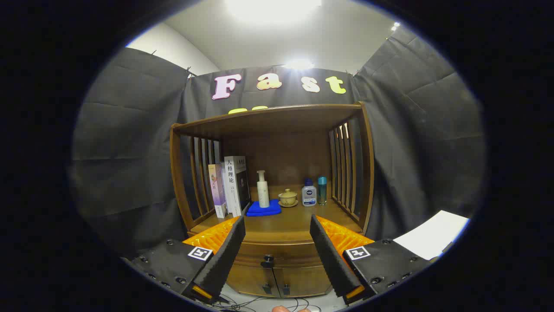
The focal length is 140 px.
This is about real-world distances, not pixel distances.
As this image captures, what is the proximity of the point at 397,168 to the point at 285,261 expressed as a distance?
0.93 metres

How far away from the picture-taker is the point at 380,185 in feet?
2.69

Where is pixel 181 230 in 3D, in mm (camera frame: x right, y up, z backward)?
(-689, -548, -696)

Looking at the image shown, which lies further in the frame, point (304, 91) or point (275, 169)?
point (304, 91)

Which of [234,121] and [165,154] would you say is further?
[165,154]

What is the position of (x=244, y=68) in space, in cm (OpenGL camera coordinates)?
(-28.2, 85.0, -87.0)

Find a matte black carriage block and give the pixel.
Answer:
(173, 264)

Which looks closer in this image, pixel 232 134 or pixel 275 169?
pixel 232 134

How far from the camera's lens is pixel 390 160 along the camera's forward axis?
77.5 cm

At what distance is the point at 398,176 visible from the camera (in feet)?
2.33

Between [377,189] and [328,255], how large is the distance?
1052 mm

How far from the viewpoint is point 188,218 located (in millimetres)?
351

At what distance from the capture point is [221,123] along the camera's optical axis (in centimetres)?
37.3

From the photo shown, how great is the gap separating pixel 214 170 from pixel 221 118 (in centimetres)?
23.0

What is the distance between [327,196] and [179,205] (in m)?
0.61

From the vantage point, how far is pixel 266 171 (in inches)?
26.52

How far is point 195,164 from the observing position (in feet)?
1.59

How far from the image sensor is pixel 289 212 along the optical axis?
20.49 inches
